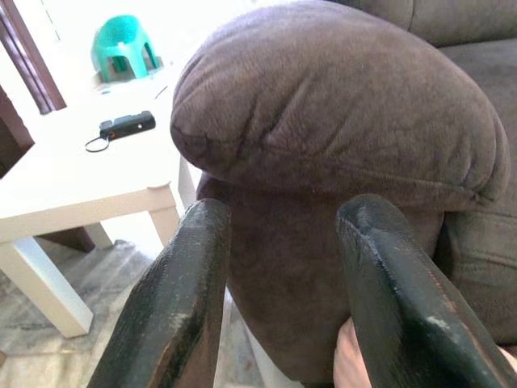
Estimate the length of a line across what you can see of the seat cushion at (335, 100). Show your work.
Real size ≈ 22.2 cm
Endpoints: (178, 81), (498, 120)
Size in pixels = sqrt((498 - 178)^2 + (120 - 81)^2) = 322 px
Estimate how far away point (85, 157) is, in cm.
62.8
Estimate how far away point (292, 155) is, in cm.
20.0
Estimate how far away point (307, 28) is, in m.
0.215
